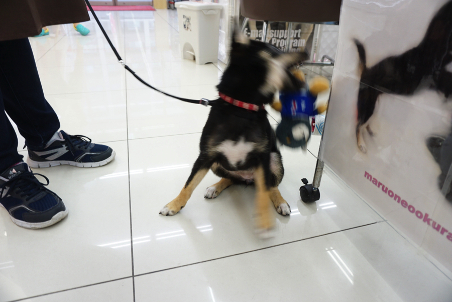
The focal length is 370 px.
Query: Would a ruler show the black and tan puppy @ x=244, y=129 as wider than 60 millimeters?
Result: yes
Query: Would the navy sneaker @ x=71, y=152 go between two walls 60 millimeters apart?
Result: no
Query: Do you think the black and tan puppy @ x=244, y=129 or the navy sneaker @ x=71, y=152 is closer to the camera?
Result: The black and tan puppy is closest.
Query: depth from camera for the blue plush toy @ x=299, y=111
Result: Roughly 795 millimeters from the viewpoint.
